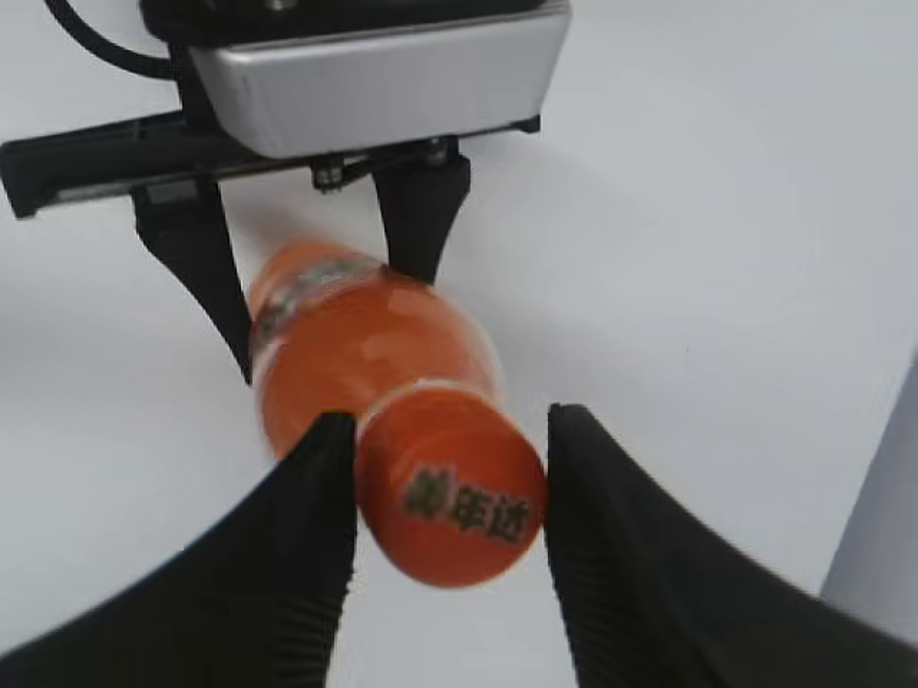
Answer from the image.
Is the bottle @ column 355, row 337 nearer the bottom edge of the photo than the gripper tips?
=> No.
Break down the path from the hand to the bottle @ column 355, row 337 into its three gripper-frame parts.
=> 2.3 cm to the left; 0.1 cm up; 4.8 cm forward.
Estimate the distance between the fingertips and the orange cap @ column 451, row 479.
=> 0.9 cm.
